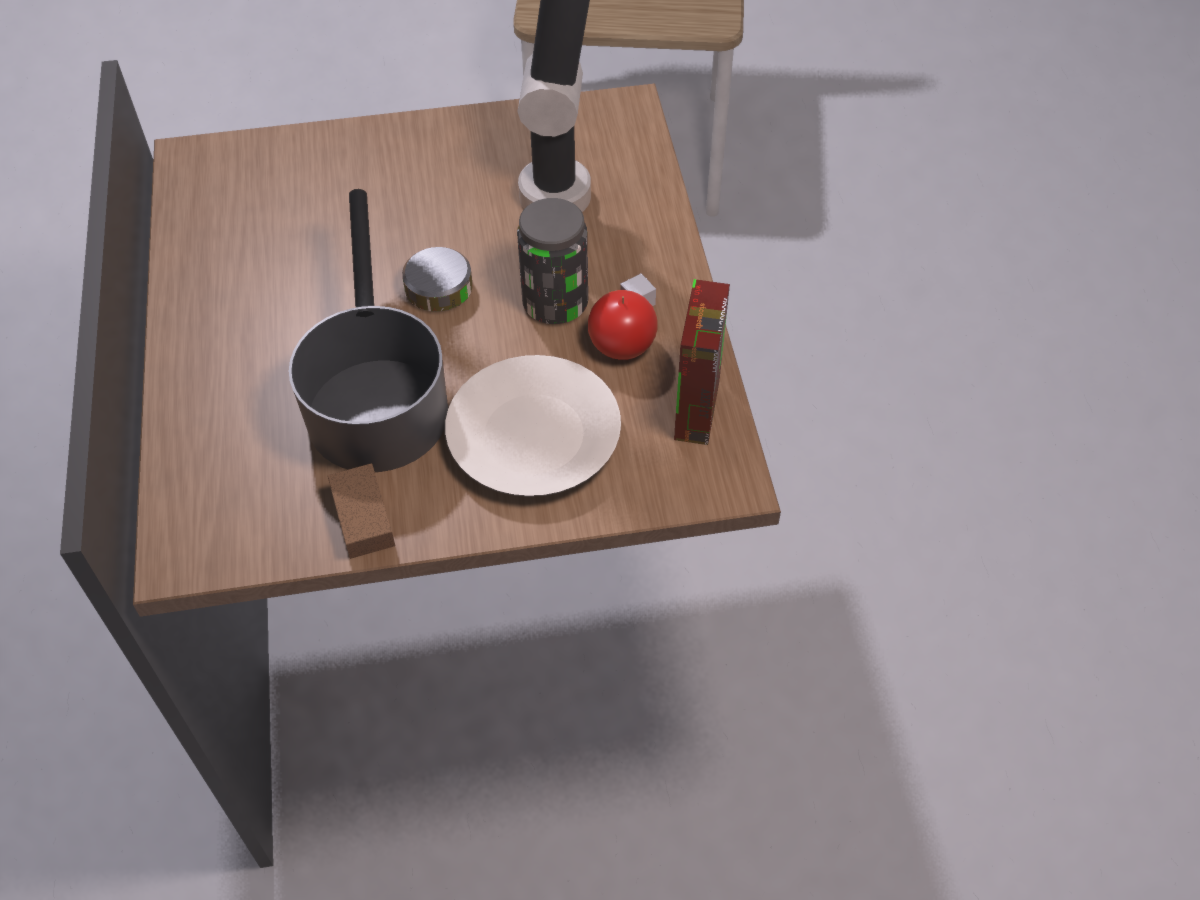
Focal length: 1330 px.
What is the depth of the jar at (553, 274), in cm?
163.9
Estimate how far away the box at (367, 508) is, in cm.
141.7
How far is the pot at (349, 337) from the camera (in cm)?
150.3
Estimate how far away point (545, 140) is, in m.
1.652
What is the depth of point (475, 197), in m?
1.768
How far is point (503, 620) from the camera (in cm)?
229.7
